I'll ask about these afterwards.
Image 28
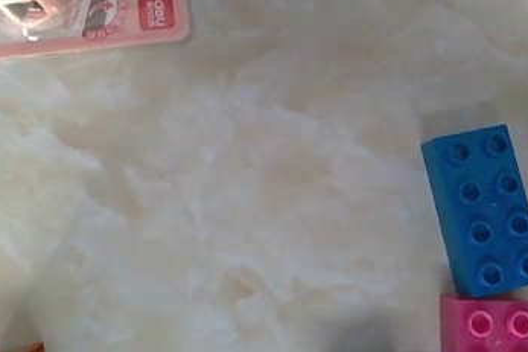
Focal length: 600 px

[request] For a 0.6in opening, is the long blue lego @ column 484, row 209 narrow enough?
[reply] No
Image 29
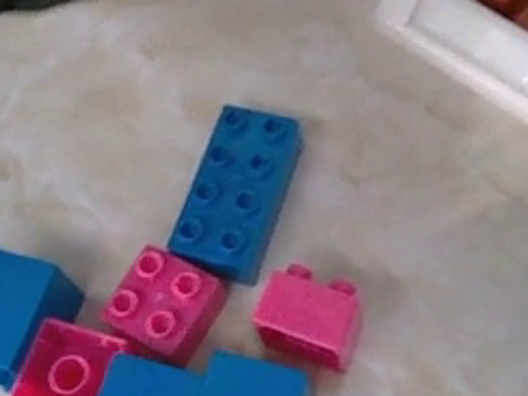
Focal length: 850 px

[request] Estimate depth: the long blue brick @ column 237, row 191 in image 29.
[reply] 12in
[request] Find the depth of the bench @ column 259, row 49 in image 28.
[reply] 10in
